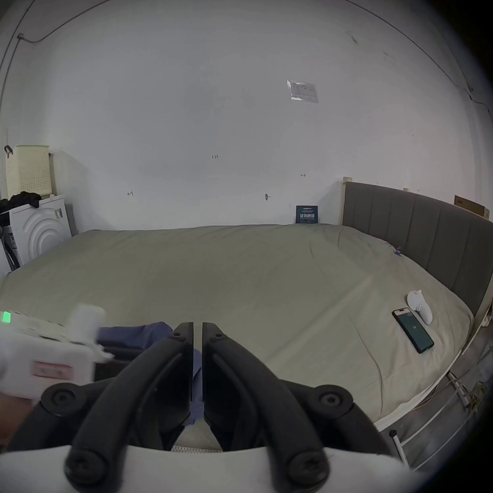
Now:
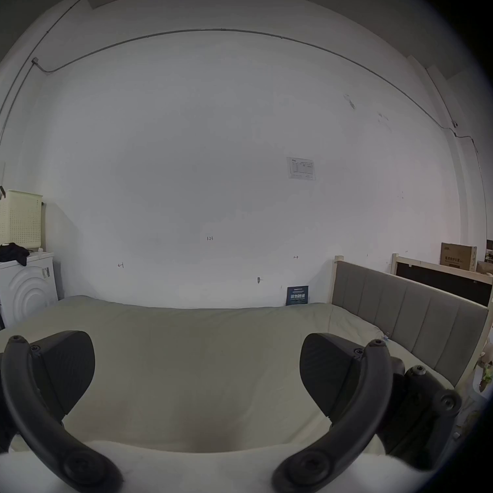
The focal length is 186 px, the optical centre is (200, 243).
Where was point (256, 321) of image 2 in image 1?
[265, 232]
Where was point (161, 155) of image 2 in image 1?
[160, 86]
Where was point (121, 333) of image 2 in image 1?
[131, 247]
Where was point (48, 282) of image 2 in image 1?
[61, 222]
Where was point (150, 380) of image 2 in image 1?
[156, 276]
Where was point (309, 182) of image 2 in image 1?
[311, 104]
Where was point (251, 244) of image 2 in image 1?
[256, 161]
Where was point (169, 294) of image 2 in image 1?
[178, 216]
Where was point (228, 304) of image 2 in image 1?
[237, 222]
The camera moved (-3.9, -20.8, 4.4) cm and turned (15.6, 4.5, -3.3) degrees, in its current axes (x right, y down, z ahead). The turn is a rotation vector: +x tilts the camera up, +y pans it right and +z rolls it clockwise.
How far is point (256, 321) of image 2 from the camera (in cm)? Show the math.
Same point in image 1: (265, 232)
Lens distortion: too large to triangulate
Estimated depth ≈ 98.0 cm
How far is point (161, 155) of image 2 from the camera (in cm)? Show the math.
Same point in image 1: (160, 86)
Lens distortion: too large to triangulate
Estimated depth ≈ 120.8 cm
